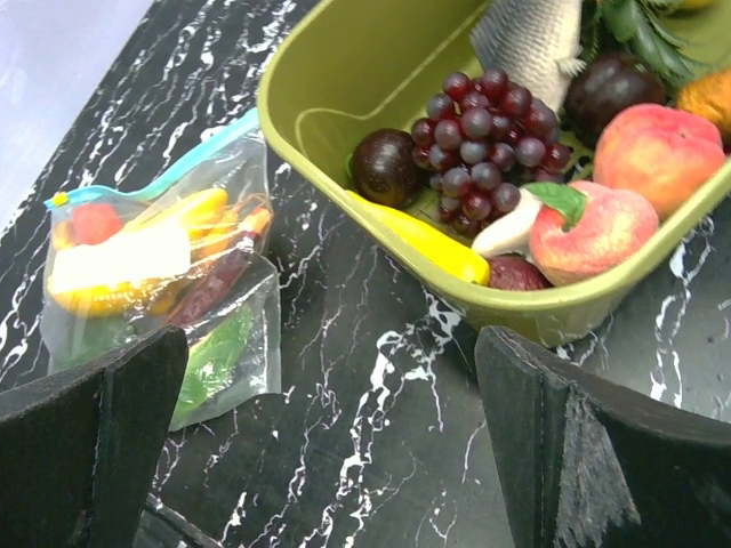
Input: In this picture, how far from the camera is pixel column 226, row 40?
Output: approx. 25.4 inches
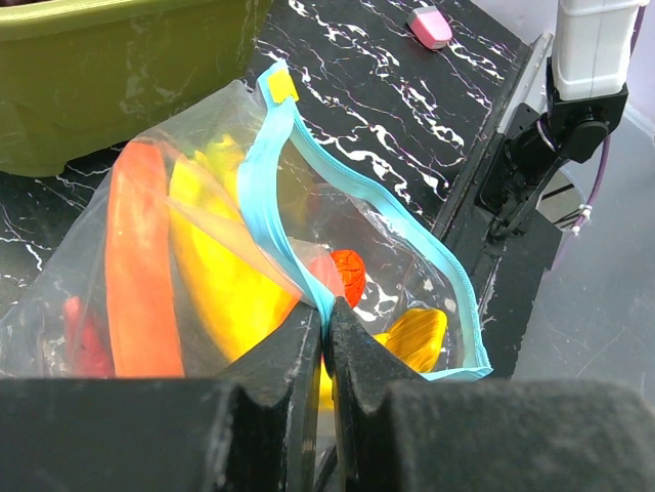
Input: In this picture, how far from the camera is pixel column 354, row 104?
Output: approx. 19.1 inches
